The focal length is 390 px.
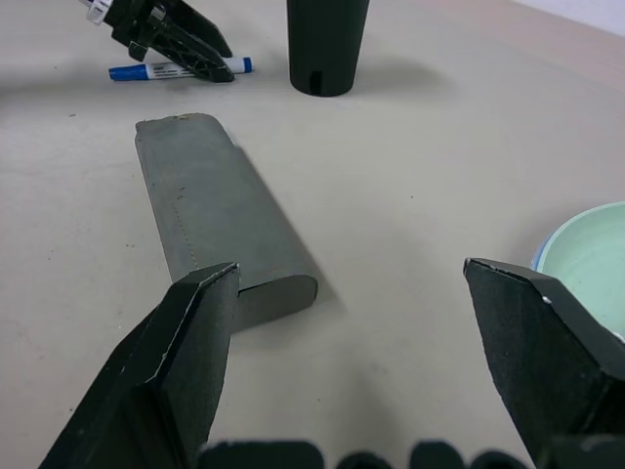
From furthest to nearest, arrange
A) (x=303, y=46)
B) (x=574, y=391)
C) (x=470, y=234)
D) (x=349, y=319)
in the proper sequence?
(x=303, y=46) > (x=470, y=234) > (x=349, y=319) > (x=574, y=391)

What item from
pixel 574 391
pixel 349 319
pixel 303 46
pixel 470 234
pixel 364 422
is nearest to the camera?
pixel 574 391

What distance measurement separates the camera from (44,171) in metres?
0.249

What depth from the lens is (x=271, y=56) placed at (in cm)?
39.9

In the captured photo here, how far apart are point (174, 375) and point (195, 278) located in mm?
25

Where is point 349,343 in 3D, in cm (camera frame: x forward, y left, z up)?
(17.1, -1.9, -4.8)

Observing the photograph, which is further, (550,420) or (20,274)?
(20,274)

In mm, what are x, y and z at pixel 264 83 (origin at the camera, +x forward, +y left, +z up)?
(350, 39, 138)

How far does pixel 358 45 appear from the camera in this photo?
0.322 m

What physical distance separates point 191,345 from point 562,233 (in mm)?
177

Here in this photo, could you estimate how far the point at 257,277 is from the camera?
15.3 centimetres

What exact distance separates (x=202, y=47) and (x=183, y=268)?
9.59 inches

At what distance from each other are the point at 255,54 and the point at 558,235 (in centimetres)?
34.0

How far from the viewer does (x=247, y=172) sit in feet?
0.695

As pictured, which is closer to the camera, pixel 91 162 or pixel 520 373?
pixel 520 373

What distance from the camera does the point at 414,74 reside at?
0.375 meters

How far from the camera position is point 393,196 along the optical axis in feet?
0.793

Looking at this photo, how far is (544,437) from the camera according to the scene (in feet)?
0.228

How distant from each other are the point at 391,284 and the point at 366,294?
0.047 feet

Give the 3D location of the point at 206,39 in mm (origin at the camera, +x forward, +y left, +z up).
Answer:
(346, 91, 177)

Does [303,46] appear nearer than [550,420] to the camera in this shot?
No

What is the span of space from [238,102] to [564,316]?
0.303 metres

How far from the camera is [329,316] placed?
181 millimetres
